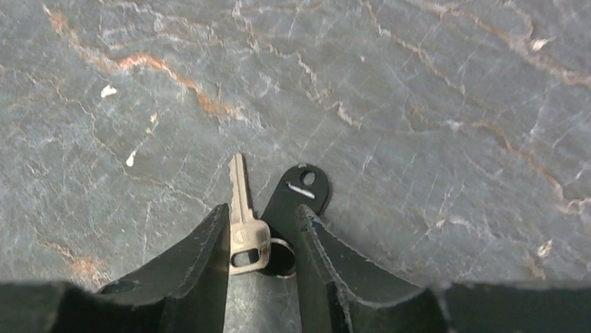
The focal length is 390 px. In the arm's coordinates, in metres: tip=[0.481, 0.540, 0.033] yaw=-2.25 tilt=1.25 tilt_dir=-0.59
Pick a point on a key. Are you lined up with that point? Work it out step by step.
Key: pixel (249, 229)
Where the gripper would land if lowered straight down: (271, 220)
Gap right in the image ≈ -0.009 m
Gap up in the image ≈ -0.003 m
Image right, in the arm's axes = (cos(yaw), sin(yaw)) = (cos(-2.25), sin(-2.25)) = (-0.628, -0.778)
Image up, in the arm's axes = (-sin(yaw), cos(yaw)) = (0.778, -0.628)
Move = gap right · image right + gap up · image up = -0.009 · (-0.628, -0.778) + (-0.003) · (0.778, -0.628) = (0.003, 0.009) m
Goal = tip + move = (0.481, 0.540) + (0.003, 0.009) = (0.484, 0.549) m
Length of the move = √(0.003² + 0.009²) = 0.009 m
Lined up (within 0.02 m)? 0.009 < 0.02, so yes
